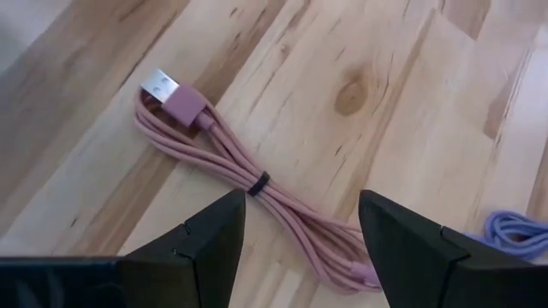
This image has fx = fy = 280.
less depth (the spot at x=503, y=263 vs the spot at x=28, y=225) = The spot at x=503, y=263
more remote of the spot at x=363, y=34 and the spot at x=128, y=229 = The spot at x=363, y=34
the spot at x=505, y=163 observed depth = 21 cm
distance from camera to the spot at x=85, y=91 = 14 cm
the spot at x=476, y=113 distance from lens = 21 cm
Distance (the spot at x=28, y=225, the spot at x=363, y=34) = 22 cm
